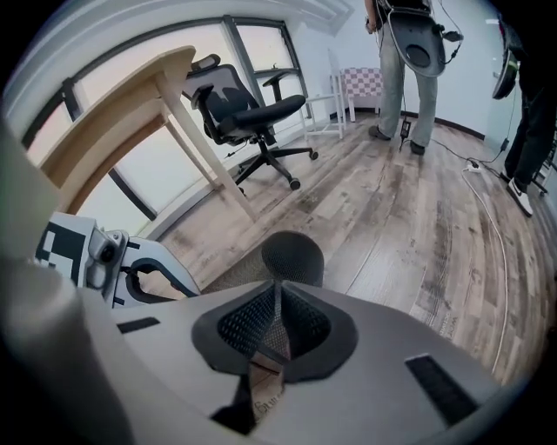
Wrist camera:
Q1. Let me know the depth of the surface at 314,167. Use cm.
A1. 86.2

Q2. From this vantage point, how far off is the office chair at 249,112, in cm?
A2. 46.6

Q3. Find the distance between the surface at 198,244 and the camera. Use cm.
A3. 69.2

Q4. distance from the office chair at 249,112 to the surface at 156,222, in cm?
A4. 122.1

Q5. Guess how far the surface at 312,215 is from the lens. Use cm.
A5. 58.4

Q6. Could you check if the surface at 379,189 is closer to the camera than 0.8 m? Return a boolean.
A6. true

